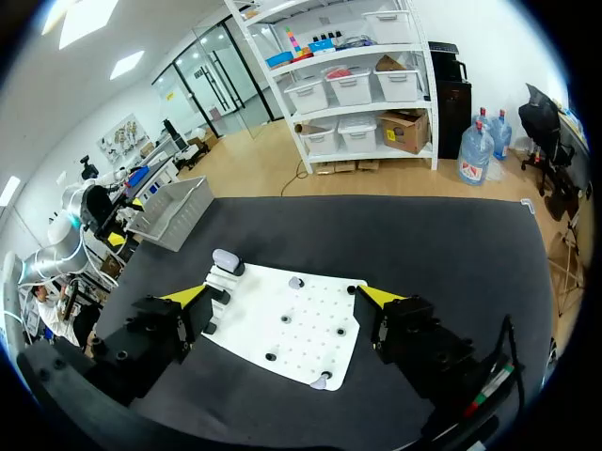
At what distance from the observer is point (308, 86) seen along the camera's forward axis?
1165mm

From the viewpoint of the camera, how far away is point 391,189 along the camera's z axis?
1375 millimetres

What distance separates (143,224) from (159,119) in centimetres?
488.4

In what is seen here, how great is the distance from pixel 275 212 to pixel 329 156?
1.378 m

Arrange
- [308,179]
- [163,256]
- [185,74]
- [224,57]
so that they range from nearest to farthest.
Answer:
[163,256] < [308,179] < [224,57] < [185,74]

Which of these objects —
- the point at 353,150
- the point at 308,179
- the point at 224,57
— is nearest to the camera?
the point at 353,150

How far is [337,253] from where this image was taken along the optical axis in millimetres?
314

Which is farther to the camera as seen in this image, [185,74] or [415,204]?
[185,74]

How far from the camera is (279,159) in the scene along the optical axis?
2.312 metres

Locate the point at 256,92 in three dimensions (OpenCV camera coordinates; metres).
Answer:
(-0.617, -2.361, 3.129)

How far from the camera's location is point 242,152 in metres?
2.944

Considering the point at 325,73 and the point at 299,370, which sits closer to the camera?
the point at 299,370

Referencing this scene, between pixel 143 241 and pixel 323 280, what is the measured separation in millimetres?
709

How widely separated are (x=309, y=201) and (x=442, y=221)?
10.65 inches

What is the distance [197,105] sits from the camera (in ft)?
12.030

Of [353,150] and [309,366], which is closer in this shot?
[309,366]

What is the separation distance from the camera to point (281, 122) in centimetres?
327.2

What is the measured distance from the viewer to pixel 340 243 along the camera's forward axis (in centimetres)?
32.4

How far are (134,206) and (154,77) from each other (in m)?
5.458

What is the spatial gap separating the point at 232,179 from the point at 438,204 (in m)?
2.393

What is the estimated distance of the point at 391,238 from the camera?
290 millimetres

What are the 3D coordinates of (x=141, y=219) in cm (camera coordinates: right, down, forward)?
(-57.7, 0.1, 62.2)

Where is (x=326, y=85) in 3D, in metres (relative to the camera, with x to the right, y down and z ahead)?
(0.287, -1.026, 1.263)
